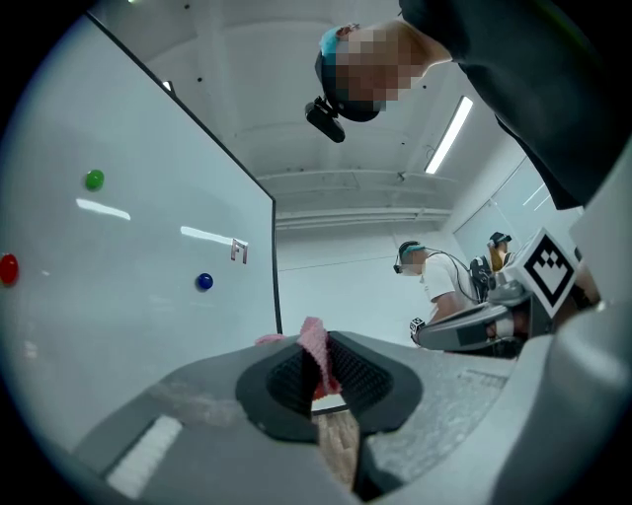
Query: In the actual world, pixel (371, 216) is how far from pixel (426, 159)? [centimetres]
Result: 168.9 centimetres
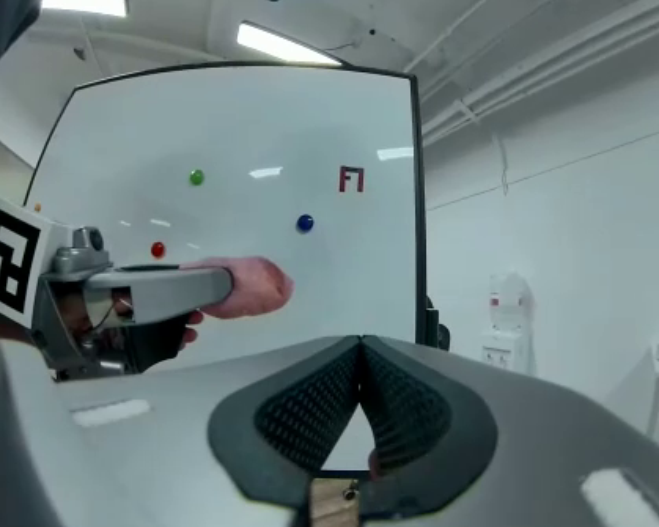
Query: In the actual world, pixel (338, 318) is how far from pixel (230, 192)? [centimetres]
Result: 31.8 centimetres
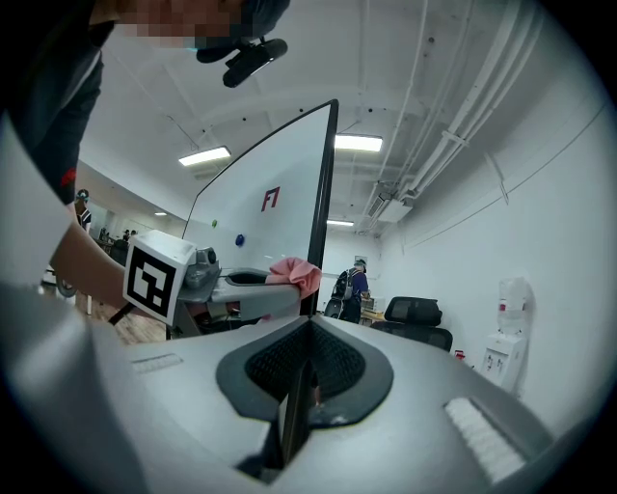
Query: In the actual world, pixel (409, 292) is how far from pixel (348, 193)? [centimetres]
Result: 303.6 centimetres
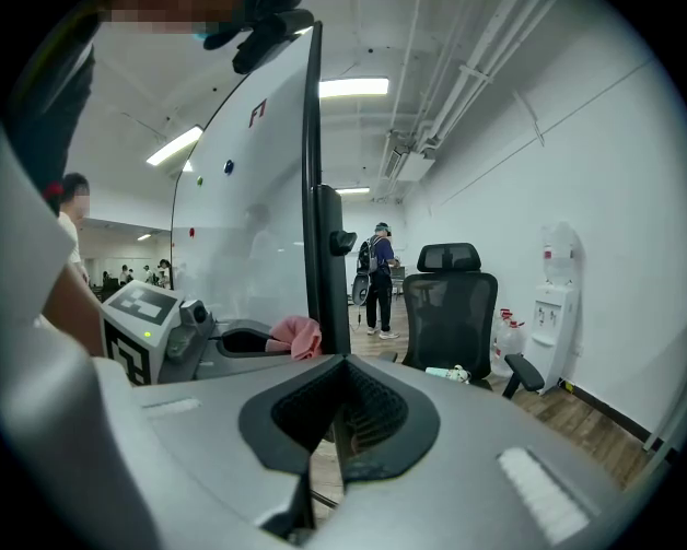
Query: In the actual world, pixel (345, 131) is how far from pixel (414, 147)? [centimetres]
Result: 135.0 centimetres
